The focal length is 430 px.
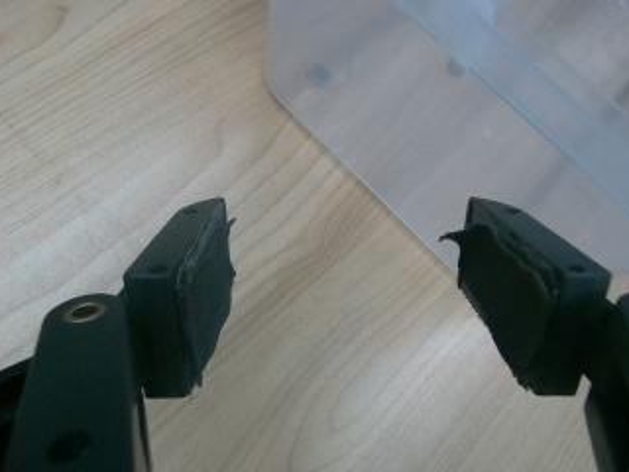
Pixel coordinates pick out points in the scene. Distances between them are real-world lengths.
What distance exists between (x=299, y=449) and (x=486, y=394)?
81 mm

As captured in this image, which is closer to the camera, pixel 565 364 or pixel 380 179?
pixel 565 364

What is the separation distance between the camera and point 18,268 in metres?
0.162

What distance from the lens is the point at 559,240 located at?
0.085 metres

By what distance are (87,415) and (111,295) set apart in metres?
0.027

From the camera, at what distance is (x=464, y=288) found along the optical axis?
11.0 centimetres

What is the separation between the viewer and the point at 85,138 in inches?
7.25

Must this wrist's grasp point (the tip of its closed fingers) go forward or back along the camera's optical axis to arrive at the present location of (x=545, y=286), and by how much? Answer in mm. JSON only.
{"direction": "back", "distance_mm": 31}

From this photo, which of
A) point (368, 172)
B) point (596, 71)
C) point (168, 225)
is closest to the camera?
point (168, 225)

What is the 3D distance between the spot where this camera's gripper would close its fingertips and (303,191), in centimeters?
8.8

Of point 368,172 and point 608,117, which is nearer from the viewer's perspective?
point 608,117

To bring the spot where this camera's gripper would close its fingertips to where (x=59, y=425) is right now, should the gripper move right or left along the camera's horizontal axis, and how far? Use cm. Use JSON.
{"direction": "left", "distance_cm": 3.6}

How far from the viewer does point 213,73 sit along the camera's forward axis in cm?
20.7

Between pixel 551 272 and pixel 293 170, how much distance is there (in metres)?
0.136

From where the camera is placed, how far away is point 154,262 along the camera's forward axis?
78 millimetres

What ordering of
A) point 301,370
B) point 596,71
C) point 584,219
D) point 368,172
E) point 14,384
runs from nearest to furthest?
1. point 14,384
2. point 584,219
3. point 301,370
4. point 368,172
5. point 596,71

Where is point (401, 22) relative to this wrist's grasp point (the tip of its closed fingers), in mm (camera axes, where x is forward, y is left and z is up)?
(17, -21, 58)

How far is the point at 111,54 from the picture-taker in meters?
0.200

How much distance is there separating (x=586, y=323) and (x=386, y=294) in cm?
11.0

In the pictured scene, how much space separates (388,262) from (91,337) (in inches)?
5.53

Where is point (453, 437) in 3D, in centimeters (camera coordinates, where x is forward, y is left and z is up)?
(16.9, -5.5, -8.0)

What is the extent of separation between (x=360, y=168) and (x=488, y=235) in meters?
0.103

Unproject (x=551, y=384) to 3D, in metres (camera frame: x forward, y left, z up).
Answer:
(0.081, -0.045, -0.028)

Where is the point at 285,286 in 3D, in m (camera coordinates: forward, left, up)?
(0.177, 0.012, -0.021)

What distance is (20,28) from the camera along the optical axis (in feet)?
0.646

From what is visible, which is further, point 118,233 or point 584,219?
point 118,233

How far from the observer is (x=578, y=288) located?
7.3cm
